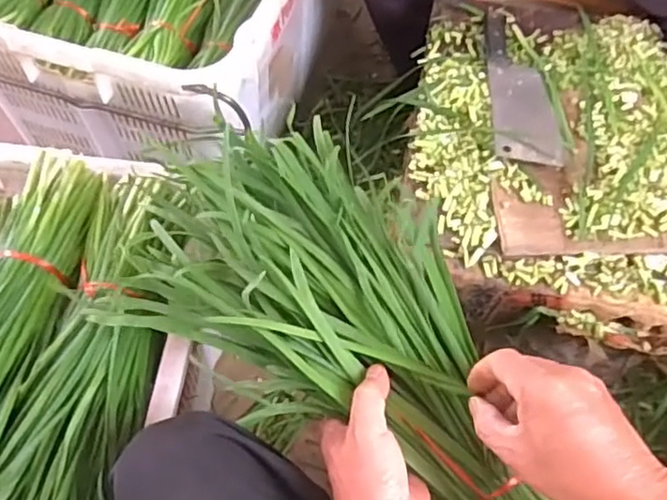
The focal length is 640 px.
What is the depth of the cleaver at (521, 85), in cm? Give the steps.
Edges: (491, 8), (534, 165)
True size ≈ 21.0 cm
Size in the image = √((534 − 491)² + (165 − 8)²) = 163 px
Depth = focal length × true size ÷ size in the image = 640 × 21.0 ÷ 163 = 82.5 cm
